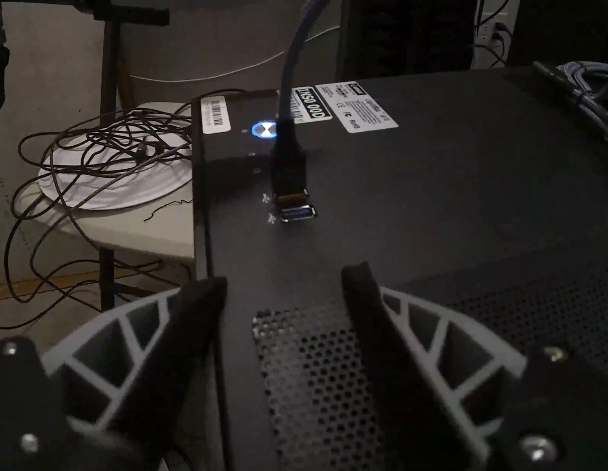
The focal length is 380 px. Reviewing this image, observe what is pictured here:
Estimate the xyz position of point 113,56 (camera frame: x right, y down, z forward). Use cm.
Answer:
(-36.8, -34.2, 64.5)

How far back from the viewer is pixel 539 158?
185 millimetres

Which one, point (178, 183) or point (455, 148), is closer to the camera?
point (455, 148)

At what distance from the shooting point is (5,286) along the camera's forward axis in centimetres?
93.2

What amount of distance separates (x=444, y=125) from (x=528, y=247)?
9.6 cm

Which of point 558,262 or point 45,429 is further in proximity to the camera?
point 558,262

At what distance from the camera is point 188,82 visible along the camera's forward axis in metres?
1.013

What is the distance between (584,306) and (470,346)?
0.229 ft

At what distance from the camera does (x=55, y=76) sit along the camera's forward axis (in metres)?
0.702

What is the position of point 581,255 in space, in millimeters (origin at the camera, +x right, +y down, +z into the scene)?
(107, 10, 137)

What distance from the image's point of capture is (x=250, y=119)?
0.213 metres

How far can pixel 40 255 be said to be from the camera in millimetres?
896

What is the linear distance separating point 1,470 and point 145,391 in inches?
1.19

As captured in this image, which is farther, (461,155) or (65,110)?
(65,110)

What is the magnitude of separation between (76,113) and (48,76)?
0.099 m

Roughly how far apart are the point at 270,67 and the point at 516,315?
1081 millimetres

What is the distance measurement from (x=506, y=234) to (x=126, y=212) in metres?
0.470

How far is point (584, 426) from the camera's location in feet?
0.180

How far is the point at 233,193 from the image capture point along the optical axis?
0.163 m

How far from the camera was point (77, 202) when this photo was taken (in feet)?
1.590

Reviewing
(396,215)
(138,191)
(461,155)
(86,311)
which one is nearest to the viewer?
(396,215)

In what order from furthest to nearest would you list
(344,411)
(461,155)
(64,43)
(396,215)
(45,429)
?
1. (64,43)
2. (461,155)
3. (396,215)
4. (344,411)
5. (45,429)

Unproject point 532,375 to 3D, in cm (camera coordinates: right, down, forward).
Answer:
(4.2, 2.6, 6.7)
